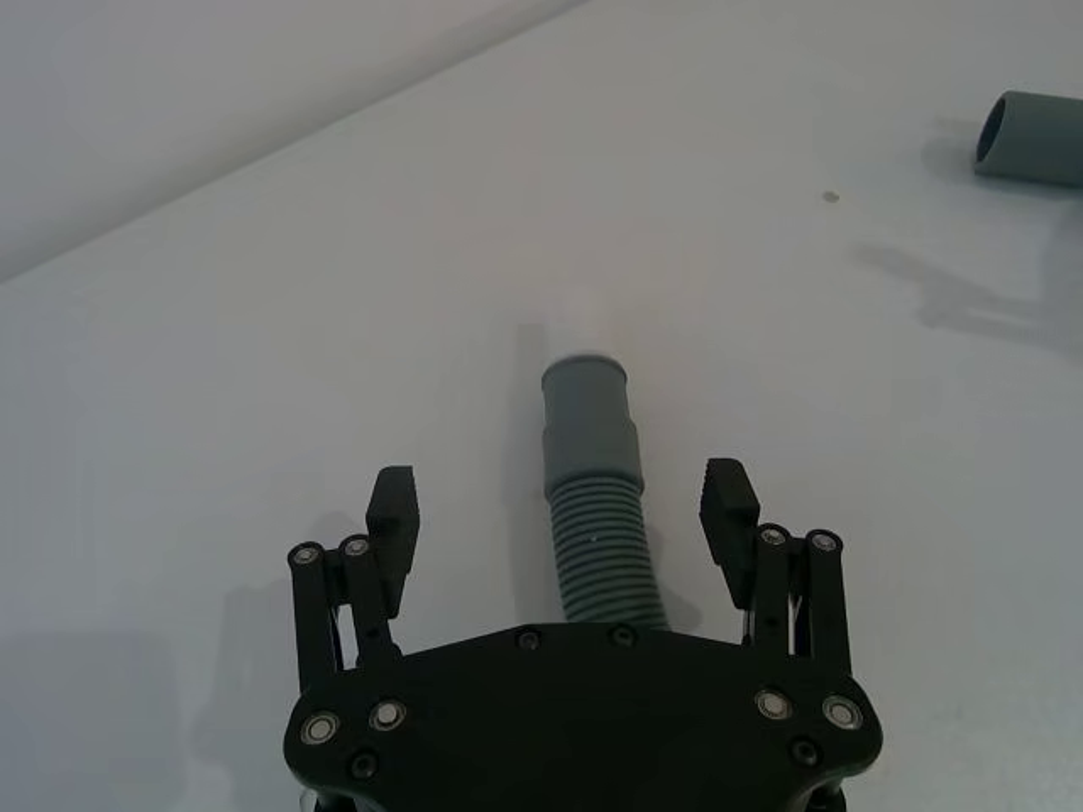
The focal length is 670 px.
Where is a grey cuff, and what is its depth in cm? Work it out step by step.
Position in the image: (591, 405)
Edges: (543, 426), (632, 421)
Size in pixels = sqrt((632 - 543)^2 + (426 - 421)^2) = 89 px
Physical size ≈ 2.5 cm
Distance = focal length * physical size / size in pixels = 670 * 2.5 / 89 = 18.8 cm
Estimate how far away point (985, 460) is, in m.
0.195
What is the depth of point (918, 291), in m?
0.233
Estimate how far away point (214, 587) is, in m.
0.186
